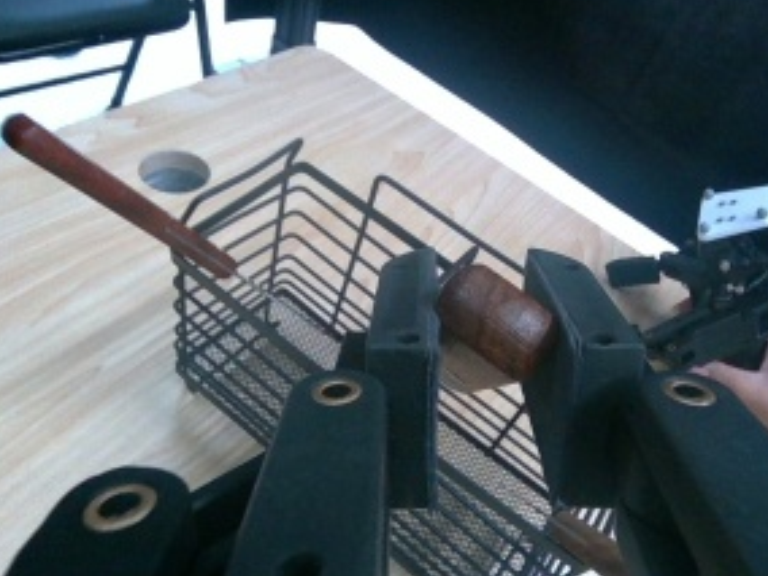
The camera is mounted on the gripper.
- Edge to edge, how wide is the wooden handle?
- Roughly 1.2 centimeters.
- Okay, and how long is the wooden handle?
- Roughly 1.9 centimeters.
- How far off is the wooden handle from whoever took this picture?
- Roughly 9.0 centimeters.
